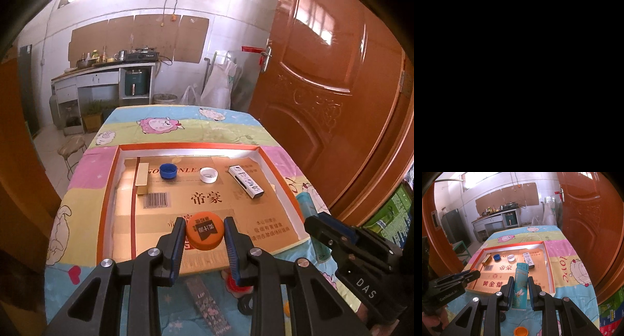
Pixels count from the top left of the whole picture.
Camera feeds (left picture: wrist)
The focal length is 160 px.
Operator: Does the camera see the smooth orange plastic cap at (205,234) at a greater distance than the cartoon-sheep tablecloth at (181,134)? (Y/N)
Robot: N
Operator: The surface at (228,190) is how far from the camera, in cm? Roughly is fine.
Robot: 27 cm
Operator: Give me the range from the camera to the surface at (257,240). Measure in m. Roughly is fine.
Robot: 0.21 m
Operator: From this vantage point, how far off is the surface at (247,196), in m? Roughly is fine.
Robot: 0.27 m
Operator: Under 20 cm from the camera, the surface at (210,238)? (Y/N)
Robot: Y
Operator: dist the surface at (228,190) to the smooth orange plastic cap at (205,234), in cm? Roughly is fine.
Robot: 16 cm
